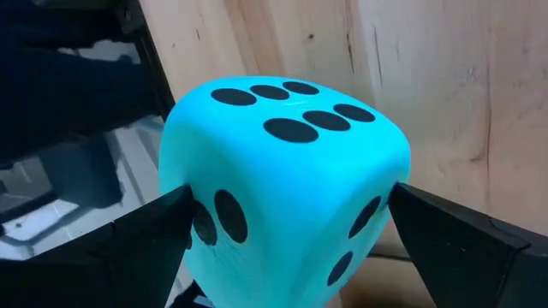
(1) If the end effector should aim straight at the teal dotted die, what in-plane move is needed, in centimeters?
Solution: 0.6cm to the left / 2.9cm up
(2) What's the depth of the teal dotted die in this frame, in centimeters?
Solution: 7.6cm
